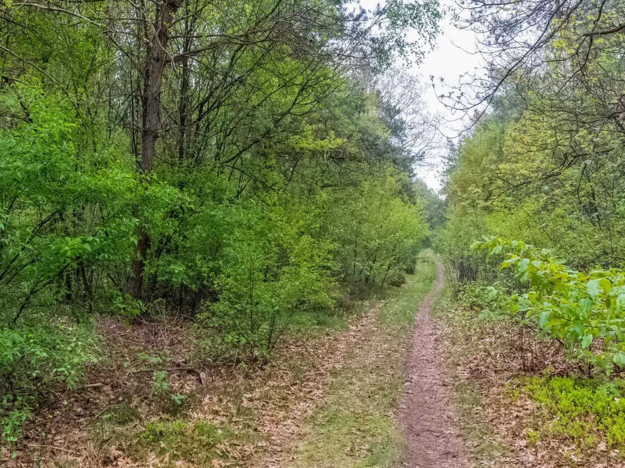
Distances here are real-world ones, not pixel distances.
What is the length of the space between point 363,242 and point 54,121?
14558mm

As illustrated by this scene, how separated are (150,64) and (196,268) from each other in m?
4.87

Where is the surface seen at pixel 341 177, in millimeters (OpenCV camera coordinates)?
(1011, -2117, 18771)

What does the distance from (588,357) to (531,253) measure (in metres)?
3.41

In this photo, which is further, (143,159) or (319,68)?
(319,68)

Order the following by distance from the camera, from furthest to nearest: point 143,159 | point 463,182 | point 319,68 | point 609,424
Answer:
point 463,182 > point 319,68 > point 143,159 > point 609,424

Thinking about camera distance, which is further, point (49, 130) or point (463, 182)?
point (463, 182)

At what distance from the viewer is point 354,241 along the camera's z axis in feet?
63.7

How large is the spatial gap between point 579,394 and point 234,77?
1068 cm

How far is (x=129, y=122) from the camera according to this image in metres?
13.7

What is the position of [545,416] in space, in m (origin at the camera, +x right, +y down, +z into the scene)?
(3.29, 2.62, 7.66)

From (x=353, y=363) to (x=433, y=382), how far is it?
5.83ft

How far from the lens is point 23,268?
6000mm

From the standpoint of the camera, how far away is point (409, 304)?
21263 millimetres

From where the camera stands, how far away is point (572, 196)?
12.1 m

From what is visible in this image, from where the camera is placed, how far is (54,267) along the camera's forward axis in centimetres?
616

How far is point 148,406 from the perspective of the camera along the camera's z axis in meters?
7.27

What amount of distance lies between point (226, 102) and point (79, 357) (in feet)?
30.2

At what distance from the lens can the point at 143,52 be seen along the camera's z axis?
39.8 ft

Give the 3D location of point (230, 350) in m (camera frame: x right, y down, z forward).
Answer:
(-1.69, 2.36, 9.87)

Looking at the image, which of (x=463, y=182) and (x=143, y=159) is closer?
(x=143, y=159)

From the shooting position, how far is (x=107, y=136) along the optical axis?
1206 cm

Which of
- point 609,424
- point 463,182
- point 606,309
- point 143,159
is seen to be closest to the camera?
point 606,309
